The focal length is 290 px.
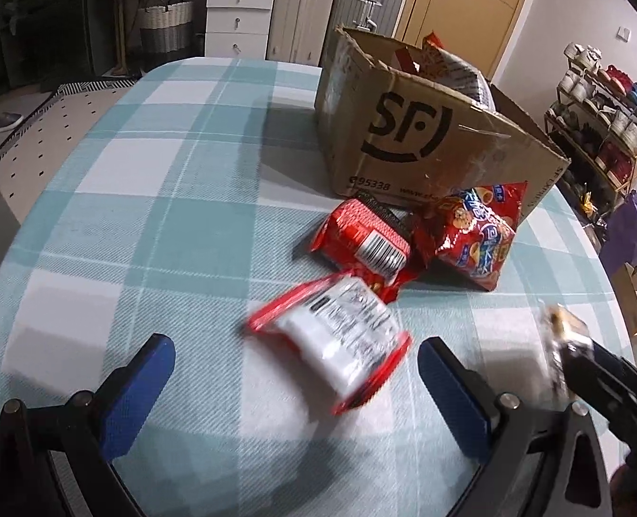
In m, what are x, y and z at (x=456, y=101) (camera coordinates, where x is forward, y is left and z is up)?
(0.172, -0.102, 0.112)

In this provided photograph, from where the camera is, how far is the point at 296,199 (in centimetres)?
24.5

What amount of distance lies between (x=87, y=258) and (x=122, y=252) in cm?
3.0

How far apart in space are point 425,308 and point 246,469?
6.43 inches

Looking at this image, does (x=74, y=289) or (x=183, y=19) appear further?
(x=183, y=19)

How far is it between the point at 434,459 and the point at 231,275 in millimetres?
182

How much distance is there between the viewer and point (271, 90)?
0.38m

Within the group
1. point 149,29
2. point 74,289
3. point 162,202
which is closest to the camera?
point 74,289

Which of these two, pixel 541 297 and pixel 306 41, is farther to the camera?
pixel 306 41

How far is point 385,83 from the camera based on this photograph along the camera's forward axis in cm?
16.7

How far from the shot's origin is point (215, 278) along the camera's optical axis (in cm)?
18.4

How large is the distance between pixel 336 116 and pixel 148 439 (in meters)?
0.28

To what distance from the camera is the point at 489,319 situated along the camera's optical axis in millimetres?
218

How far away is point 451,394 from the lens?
0.282 ft

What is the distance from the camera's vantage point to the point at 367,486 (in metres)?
0.13

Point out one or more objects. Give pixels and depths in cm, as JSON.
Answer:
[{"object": "SF cardboard box", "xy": [423, 136], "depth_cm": 19.8}, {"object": "red-and-white snack packet", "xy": [333, 335], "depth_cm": 14.8}]

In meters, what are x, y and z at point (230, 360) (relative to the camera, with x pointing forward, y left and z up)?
(0.156, 0.050, -0.059)

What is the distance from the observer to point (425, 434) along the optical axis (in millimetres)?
152
